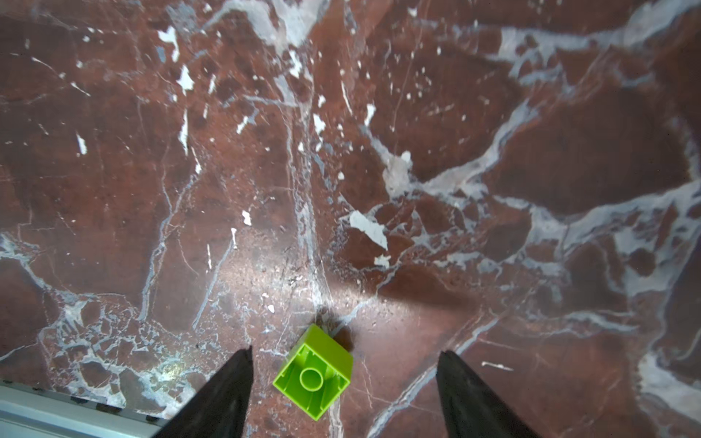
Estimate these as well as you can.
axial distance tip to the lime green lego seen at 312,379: 1.0 inches
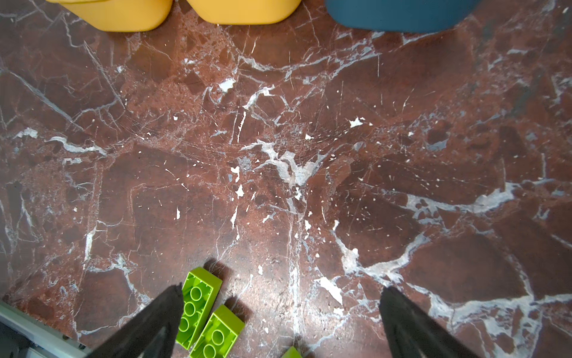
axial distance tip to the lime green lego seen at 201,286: 3.1 inches
